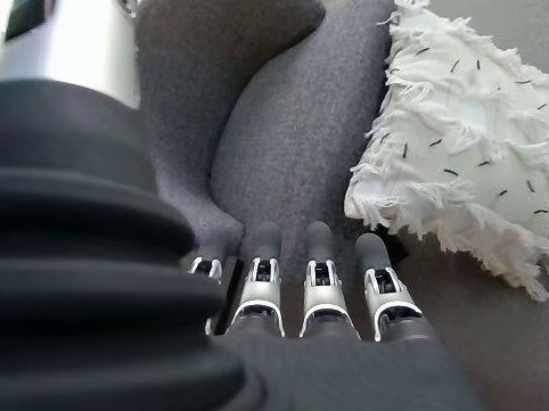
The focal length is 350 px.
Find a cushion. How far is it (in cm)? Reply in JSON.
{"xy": [472, 161], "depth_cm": 55.1}
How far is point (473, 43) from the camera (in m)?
0.617
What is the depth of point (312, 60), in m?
0.785
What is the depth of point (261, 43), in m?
0.995
